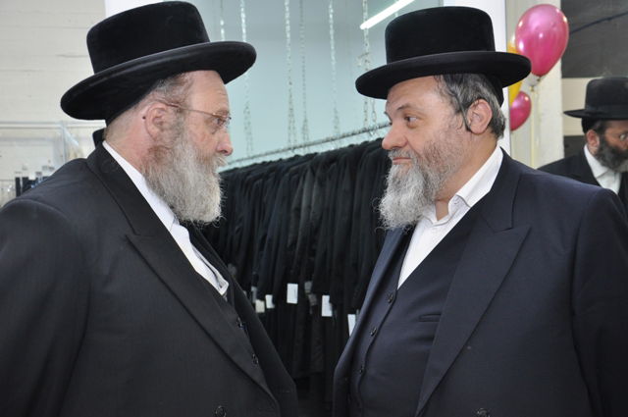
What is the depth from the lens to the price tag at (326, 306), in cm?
460.0
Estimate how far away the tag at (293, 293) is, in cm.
505.0
